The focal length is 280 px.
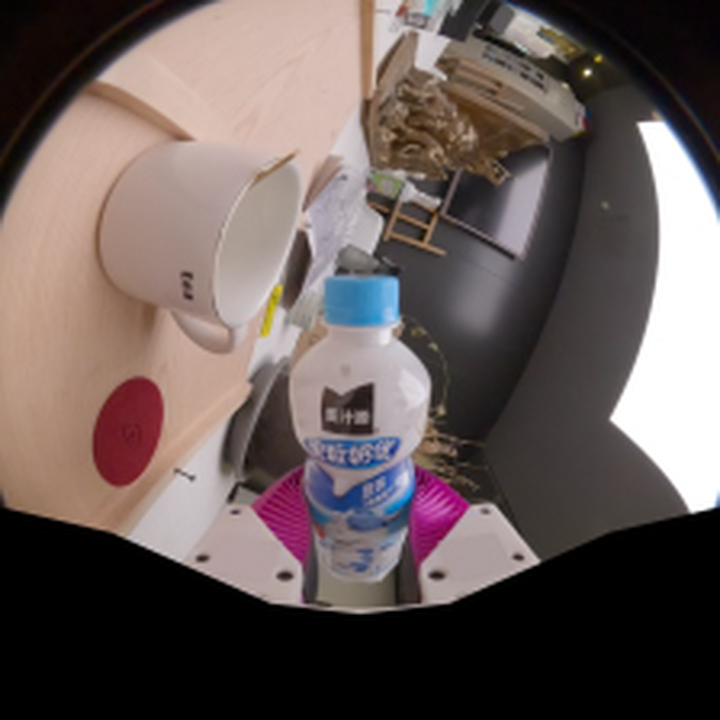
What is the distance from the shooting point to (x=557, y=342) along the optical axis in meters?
2.239

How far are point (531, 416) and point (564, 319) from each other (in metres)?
1.004

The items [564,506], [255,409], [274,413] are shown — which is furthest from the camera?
[564,506]

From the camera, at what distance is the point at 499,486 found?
7.542 feet

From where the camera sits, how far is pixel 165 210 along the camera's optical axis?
0.072 metres

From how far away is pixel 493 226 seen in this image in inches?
84.47

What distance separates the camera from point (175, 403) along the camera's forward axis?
21.8cm

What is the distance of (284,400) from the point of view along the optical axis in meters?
0.477

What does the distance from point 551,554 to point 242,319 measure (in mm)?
2351

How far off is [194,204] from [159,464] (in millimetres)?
233

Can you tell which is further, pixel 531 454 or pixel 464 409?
pixel 464 409

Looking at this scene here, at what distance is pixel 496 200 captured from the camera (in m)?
2.058

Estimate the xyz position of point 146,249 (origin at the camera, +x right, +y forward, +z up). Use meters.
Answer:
(-0.083, 0.077, 0.042)

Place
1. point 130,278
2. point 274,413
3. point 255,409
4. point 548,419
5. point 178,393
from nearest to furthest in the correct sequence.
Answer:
point 130,278 → point 178,393 → point 255,409 → point 274,413 → point 548,419

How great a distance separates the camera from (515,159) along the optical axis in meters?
1.879

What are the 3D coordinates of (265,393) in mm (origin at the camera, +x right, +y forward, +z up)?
(-154, 428, -56)

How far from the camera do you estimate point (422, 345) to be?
8.552 ft

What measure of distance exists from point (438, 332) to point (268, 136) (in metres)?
2.540

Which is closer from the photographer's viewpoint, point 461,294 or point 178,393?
point 178,393

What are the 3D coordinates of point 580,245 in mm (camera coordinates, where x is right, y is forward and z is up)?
(2315, 2084, 1194)

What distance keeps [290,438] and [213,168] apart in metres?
0.431

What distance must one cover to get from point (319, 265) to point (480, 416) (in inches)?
109.85

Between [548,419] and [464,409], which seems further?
[464,409]
